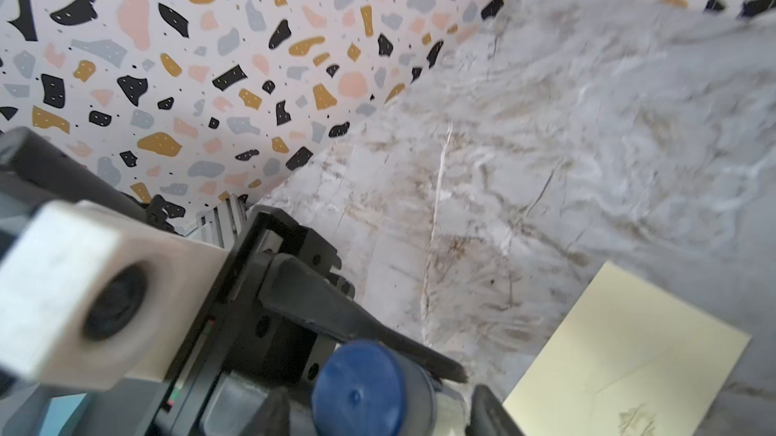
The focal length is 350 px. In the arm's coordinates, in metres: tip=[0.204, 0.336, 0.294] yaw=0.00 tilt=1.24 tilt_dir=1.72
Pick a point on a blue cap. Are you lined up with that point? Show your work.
Blue cap: pixel (358, 397)
Where the gripper would land if lowered vertically: (375, 404)
Offset right in the picture ≈ 0.002 m
Offset up in the picture ≈ -0.002 m
Picture right, in the arm's axes = (cos(yaw), sin(yaw)) = (cos(0.00), sin(0.00)) = (1.000, 0.000)
Picture up, in the arm's axes = (-sin(yaw), cos(yaw)) = (0.000, 1.000)
Move = offset right * picture right + offset up * picture up = 0.002 * (1.000, 0.000) + (-0.002) * (0.000, 1.000) = (0.002, -0.002) m
Target = tip + move = (0.204, 0.336) + (0.002, -0.002) = (0.206, 0.334) m
Distance to move = sqrt(0.002^2 + (-0.002)^2) = 0.003 m
Lined up (within 0.02 m)? 0.003 < 0.02, so yes
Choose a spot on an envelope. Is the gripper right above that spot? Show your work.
Envelope: pixel (611, 399)
Where the gripper would land if lowered vertically: (375, 404)
Offset right in the picture ≈ 0.097 m
Offset up in the picture ≈ 0.056 m
Picture right, in the arm's axes = (cos(yaw), sin(yaw)) = (cos(0.00), sin(0.00)) = (1.000, 0.000)
Picture up, in the arm's axes = (-sin(yaw), cos(yaw)) = (0.000, 1.000)
Move = offset right * picture right + offset up * picture up = 0.097 * (1.000, 0.000) + 0.056 * (0.000, 1.000) = (0.097, 0.056) m
Target = tip + move = (0.204, 0.336) + (0.097, 0.056) = (0.301, 0.392) m
Distance to move = sqrt(0.097^2 + 0.056^2) = 0.112 m
Lined up (within 0.02 m)? 0.112 >= 0.02, so no
